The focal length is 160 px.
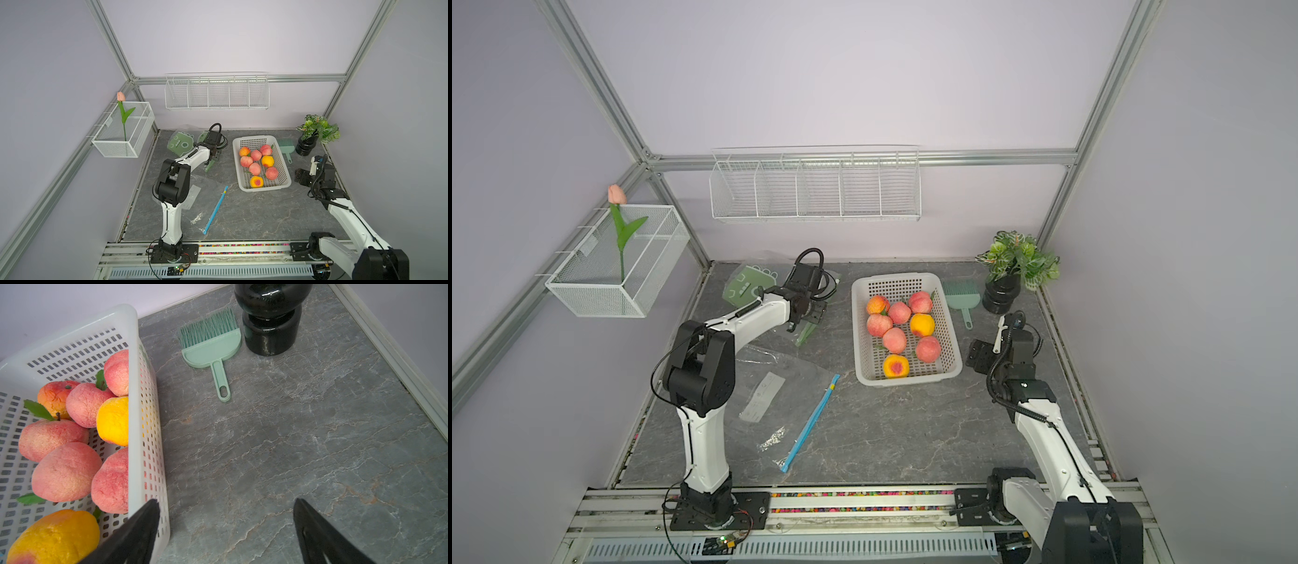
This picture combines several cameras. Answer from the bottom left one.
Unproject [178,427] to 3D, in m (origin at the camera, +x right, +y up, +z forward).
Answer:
(-0.075, -0.012, 0.257)

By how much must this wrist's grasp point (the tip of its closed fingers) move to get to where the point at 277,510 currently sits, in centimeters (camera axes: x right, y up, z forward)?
(6.1, -5.0, 9.2)

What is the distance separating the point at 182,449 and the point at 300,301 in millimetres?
245

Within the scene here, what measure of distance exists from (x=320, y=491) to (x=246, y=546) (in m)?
0.105

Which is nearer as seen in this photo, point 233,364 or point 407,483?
point 407,483

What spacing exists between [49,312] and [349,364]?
2.168 feet

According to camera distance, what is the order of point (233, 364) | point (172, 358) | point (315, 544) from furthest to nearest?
point (172, 358) → point (233, 364) → point (315, 544)

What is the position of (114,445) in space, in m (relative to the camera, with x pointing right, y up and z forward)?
(-0.192, -0.040, 0.269)

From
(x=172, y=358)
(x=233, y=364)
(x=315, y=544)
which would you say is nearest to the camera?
(x=315, y=544)

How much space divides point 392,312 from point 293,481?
0.936ft

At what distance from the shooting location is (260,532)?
18.2cm

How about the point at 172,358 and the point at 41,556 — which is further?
the point at 172,358

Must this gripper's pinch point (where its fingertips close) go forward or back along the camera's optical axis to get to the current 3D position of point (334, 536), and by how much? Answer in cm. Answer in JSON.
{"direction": "back", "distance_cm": 2.9}

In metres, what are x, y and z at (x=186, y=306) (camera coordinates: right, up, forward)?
(-0.095, 0.258, 0.383)

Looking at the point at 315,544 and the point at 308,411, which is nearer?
the point at 315,544

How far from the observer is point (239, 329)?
312mm

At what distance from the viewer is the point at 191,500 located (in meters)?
0.211

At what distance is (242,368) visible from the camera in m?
0.277

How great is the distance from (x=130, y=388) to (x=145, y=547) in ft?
0.460

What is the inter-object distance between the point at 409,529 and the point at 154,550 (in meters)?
0.256

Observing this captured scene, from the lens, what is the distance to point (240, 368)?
277mm

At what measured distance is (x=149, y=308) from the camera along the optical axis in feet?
1.324

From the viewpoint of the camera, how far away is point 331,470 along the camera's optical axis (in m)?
0.191

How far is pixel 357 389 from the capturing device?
22.1 cm

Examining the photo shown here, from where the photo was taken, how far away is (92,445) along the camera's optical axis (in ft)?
0.921

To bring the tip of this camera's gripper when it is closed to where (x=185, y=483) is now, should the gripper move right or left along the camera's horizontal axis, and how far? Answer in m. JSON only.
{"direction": "left", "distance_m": 0.056}

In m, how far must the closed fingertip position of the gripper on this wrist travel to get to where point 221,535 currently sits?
0.123
